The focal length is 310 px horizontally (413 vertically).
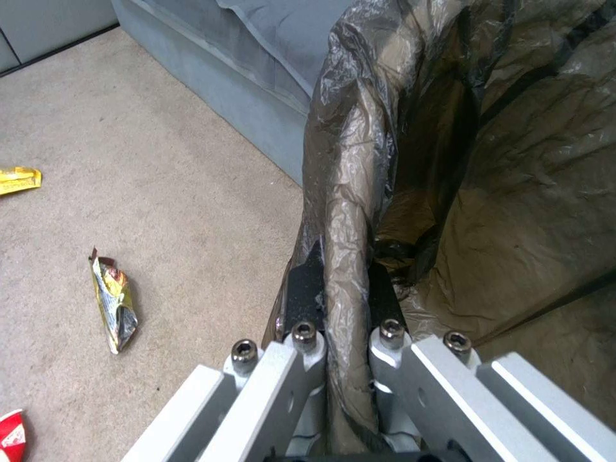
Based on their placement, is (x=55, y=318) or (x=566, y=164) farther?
(x=55, y=318)

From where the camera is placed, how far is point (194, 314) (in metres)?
0.60

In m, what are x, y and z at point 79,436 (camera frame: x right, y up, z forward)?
(-0.368, -0.244, 0.496)

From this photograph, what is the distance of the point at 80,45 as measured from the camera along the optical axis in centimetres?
123.8

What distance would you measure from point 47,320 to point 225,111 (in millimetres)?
556

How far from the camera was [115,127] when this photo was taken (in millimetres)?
948

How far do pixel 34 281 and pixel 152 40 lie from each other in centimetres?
69.1

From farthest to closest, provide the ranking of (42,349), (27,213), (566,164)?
(27,213)
(42,349)
(566,164)

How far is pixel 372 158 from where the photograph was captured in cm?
11.3

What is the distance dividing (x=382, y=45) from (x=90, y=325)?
2.265 feet

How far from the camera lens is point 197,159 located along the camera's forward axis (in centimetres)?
84.8

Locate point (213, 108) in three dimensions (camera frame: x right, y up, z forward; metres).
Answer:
(-0.288, 0.287, 0.950)

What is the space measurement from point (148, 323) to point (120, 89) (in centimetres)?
75.5

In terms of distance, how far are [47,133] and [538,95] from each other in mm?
1238

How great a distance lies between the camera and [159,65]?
1127 mm

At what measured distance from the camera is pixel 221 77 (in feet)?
2.61

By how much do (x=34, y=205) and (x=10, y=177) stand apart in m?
0.07

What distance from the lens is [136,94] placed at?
1036 mm

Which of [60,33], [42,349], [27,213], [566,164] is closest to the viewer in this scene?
[566,164]

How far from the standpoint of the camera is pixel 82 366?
56.1cm

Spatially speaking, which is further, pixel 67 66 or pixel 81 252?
pixel 67 66

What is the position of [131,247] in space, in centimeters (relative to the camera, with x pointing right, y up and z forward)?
(-40.1, -2.3, 70.6)

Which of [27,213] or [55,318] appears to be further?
[27,213]
